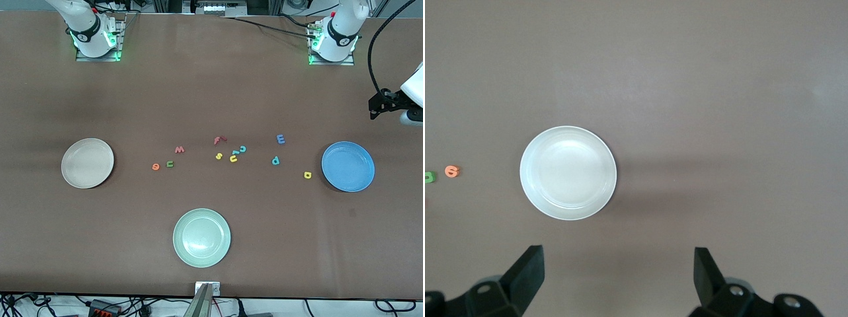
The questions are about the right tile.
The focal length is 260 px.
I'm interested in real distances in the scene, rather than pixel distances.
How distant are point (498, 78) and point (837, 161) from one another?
0.742 metres

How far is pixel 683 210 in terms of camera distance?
56.2cm

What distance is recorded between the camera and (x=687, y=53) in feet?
1.693

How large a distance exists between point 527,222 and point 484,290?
1.647ft

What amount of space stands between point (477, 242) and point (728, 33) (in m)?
0.700

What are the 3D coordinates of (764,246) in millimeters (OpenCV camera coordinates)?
(286, 198, 576)

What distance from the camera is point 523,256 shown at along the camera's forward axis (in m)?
0.133

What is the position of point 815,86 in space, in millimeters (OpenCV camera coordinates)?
(370, -152, 530)

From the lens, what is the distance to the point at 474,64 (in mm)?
512

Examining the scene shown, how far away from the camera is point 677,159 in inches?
21.51

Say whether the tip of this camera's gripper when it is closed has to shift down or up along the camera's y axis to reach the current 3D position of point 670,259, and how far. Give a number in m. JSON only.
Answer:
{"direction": "down", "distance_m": 0.168}

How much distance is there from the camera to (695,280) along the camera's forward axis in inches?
5.68

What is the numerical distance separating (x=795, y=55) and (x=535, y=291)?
0.610 m

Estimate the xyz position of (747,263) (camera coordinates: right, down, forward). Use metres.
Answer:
(0.251, 0.239, 0.582)

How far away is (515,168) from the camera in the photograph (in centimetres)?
54.5

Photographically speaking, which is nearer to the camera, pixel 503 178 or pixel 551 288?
pixel 503 178

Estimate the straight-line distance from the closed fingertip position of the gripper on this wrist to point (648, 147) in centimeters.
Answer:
38.9

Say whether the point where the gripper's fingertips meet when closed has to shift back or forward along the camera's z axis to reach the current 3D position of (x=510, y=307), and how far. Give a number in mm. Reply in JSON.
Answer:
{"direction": "back", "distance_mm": 73}

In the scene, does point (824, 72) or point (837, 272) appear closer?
point (824, 72)

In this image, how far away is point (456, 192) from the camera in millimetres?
551

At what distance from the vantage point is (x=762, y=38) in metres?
0.514

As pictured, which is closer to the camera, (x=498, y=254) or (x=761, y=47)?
(x=761, y=47)

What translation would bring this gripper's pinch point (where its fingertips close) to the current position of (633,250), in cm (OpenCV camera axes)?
(0.2, 14.5, 41.0)

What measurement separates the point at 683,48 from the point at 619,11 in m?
0.146

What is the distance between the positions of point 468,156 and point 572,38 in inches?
13.10
